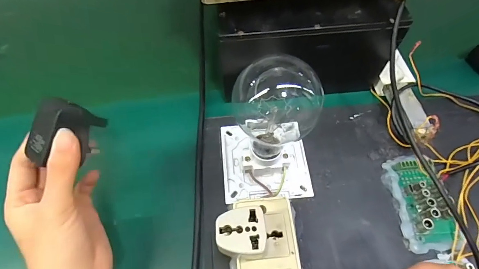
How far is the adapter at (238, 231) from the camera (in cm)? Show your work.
Edge pixels: (215, 233), (266, 233)
True size: about 4.1 cm
Size in the image = 266 - 215 = 51 px
Focal length: about 290 px
Distance = focal length * true size / size in the image = 290 * 4.1 / 51 = 23.3 cm
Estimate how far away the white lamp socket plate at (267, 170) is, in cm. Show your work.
Edge pixels: (222, 165), (308, 165)
True size: about 8.9 cm
Size in the image = 308 - 222 = 86 px
Distance = focal length * true size / size in the image = 290 * 8.9 / 86 = 30.0 cm
